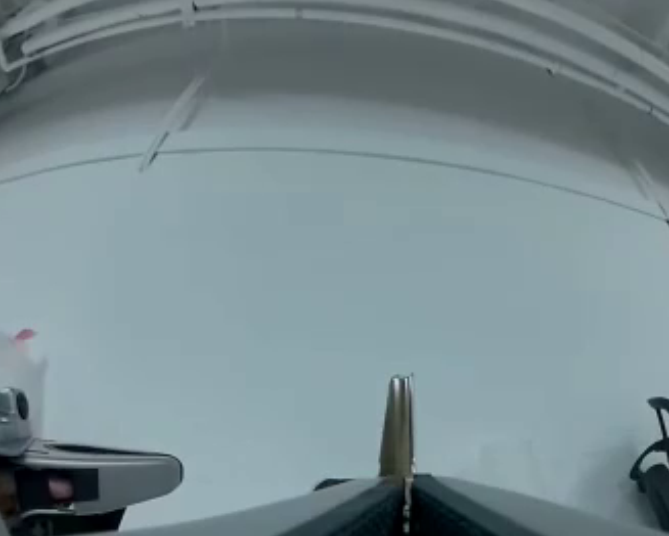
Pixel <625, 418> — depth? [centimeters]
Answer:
60.8
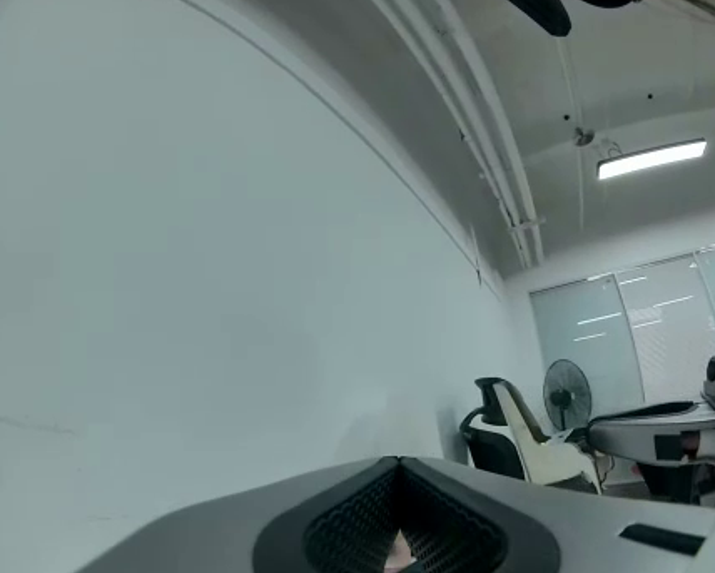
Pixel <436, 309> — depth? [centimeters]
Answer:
113.5
